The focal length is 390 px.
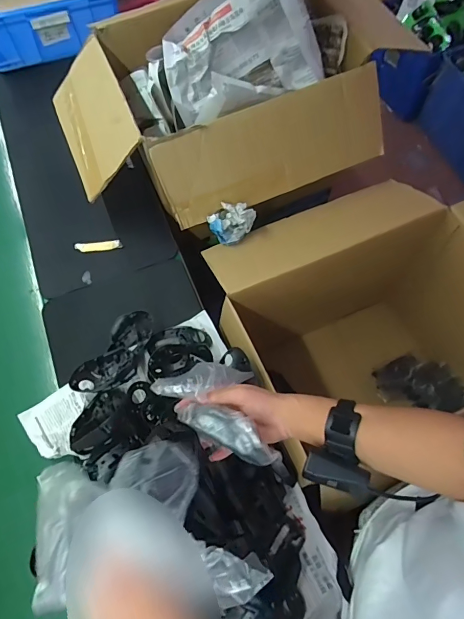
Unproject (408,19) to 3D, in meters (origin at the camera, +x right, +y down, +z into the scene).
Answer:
(0.781, -1.284, 1.755)

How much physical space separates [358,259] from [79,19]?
99.2cm

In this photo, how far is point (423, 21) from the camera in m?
1.690

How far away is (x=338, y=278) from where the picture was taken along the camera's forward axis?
1.051m

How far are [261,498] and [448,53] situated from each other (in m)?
1.796

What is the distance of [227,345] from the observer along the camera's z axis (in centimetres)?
77.7

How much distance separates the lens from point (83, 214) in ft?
2.922

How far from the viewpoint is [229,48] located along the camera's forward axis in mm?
821

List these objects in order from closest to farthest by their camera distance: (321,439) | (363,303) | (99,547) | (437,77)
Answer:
(99,547), (321,439), (363,303), (437,77)

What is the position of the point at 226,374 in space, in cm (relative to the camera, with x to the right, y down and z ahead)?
(-0.7, 8.9, 54.2)

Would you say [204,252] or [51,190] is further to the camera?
[51,190]

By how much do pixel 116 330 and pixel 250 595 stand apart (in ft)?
1.596

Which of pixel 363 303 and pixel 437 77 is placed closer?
pixel 363 303

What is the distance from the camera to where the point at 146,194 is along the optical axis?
97.8 cm

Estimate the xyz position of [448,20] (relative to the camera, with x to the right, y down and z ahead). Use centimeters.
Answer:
(89.3, -119.0, 163.5)

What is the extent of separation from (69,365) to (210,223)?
397mm

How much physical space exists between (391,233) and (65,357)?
2.468 ft

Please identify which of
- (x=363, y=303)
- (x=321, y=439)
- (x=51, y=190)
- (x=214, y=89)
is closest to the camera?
(x=321, y=439)

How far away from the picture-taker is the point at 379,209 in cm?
82.8

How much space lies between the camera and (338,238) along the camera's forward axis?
848 millimetres

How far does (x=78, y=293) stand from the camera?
0.812 m

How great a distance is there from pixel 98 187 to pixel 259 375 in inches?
19.77

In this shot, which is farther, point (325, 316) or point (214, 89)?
point (325, 316)
